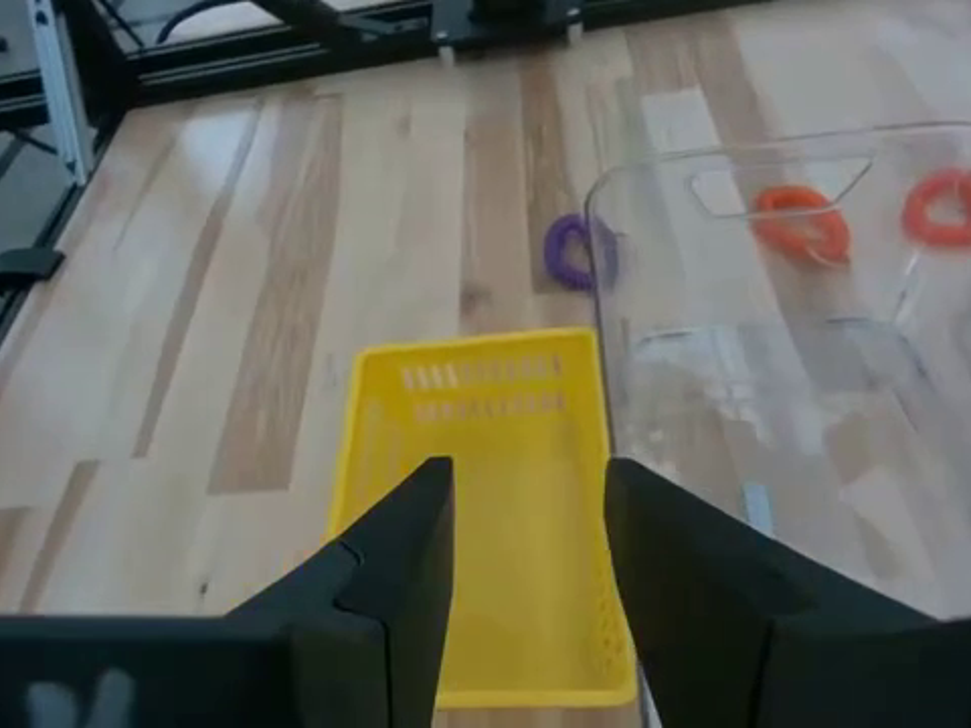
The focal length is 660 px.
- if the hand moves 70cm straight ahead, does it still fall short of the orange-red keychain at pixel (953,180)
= no
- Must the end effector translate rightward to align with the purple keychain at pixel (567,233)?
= yes
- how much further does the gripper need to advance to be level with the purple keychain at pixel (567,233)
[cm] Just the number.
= 31.5
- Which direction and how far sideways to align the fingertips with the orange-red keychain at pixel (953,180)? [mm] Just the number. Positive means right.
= 270
